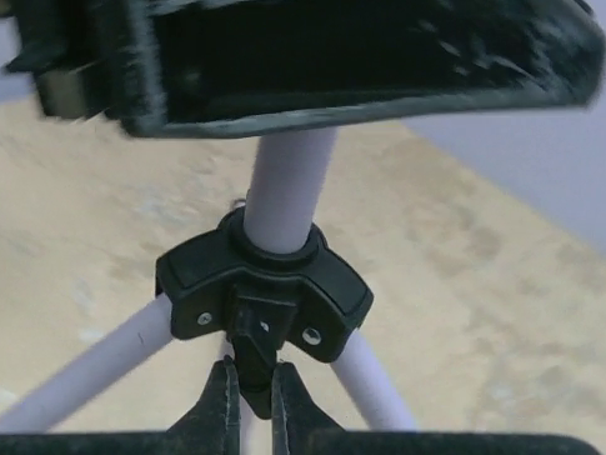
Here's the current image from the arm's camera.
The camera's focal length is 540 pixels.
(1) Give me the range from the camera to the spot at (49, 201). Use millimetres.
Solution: Estimated at 456 millimetres.
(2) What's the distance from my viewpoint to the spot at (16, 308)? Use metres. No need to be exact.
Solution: About 0.37 metres.
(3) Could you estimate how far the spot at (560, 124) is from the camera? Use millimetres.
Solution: I'd estimate 557 millimetres.
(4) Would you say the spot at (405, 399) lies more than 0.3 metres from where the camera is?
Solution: Yes.
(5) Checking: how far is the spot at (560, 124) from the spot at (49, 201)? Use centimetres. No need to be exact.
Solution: roughly 49 centimetres
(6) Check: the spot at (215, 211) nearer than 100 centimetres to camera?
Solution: Yes.
